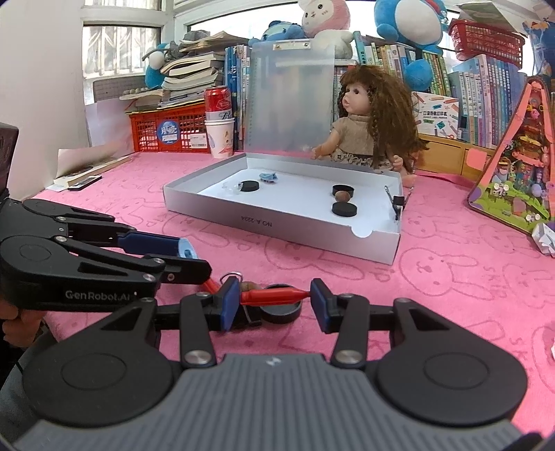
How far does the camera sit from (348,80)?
0.44m

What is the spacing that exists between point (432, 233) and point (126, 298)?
1.070 ft

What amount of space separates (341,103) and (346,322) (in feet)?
1.66

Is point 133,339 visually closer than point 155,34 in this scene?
Yes

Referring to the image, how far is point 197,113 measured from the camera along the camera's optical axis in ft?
2.19

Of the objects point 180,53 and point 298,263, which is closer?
point 298,263

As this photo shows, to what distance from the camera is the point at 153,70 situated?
677 mm

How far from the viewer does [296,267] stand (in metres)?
0.24

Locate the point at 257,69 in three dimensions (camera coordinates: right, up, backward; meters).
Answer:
(-0.042, 0.394, -0.592)

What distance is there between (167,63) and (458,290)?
0.93 m

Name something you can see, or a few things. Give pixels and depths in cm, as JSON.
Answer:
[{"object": "black cap", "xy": [280, 311], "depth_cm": 17.6}]

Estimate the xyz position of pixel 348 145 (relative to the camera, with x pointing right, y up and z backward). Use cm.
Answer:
(14.9, 15.1, -49.0)

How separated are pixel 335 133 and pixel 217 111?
287mm

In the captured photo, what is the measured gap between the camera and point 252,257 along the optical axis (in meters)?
0.25

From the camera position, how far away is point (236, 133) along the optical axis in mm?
661

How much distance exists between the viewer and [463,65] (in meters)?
0.43

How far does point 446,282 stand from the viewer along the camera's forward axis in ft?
0.67

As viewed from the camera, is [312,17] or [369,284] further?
[312,17]
